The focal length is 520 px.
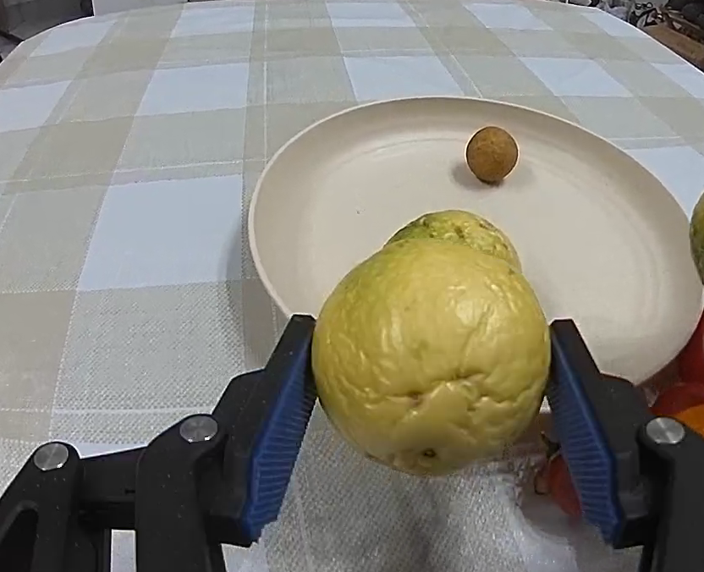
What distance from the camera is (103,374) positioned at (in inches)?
8.07

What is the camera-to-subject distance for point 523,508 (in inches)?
6.64

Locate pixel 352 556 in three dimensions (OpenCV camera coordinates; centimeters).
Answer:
(-0.3, 9.2, 15.9)

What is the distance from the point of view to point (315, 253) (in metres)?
0.24

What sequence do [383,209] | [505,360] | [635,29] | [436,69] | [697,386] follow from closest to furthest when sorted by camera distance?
[505,360] → [697,386] → [383,209] → [436,69] → [635,29]

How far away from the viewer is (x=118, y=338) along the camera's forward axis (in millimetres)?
219

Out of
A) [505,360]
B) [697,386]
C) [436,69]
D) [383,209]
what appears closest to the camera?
[505,360]

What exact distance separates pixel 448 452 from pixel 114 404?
0.494ft

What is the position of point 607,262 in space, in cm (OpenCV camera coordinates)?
(12.4, -0.9, 23.3)

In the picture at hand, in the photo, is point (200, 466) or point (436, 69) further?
point (436, 69)

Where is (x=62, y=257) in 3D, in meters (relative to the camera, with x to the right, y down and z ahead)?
(-0.158, -0.009, 0.252)

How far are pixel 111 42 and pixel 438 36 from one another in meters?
0.34

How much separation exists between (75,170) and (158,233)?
99 mm

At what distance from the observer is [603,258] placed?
23.6 cm

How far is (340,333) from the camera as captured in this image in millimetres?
108

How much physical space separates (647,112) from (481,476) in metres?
0.35

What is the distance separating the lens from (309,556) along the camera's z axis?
159 millimetres

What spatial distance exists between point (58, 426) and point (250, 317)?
0.329 ft

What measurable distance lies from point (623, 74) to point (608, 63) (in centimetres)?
2.8

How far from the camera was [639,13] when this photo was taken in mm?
1699

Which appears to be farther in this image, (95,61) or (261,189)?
(95,61)

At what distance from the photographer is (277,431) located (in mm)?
91
